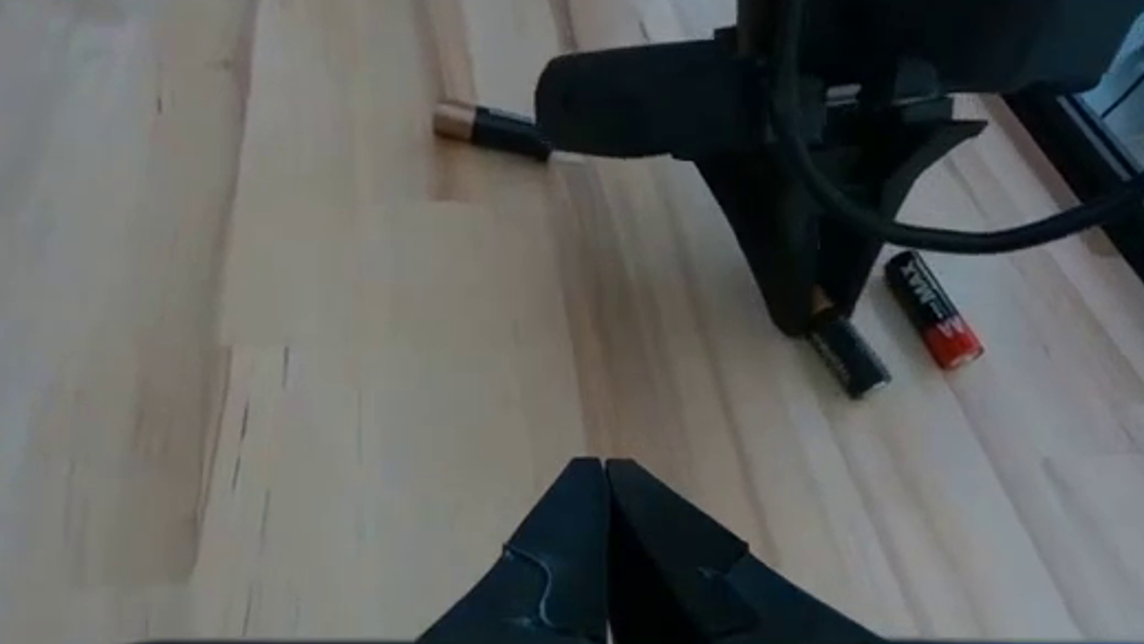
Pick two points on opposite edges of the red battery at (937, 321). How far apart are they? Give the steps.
True span ~ 4.9 cm
Edges: (894, 256), (965, 363)
Span in pixels = sqrt((965 - 894)**2 + (363 - 256)**2) = 128 px
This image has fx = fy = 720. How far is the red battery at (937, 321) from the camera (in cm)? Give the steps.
Depth = focal length * true span / span in pixels = 720 * 4.9 / 128 = 27.6 cm
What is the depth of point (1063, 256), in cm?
31.9
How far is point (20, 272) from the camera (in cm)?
22.0
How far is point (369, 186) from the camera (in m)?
0.266
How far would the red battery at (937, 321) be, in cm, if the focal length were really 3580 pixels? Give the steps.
Depth = focal length * true span / span in pixels = 3580 * 4.9 / 128 = 137.0 cm
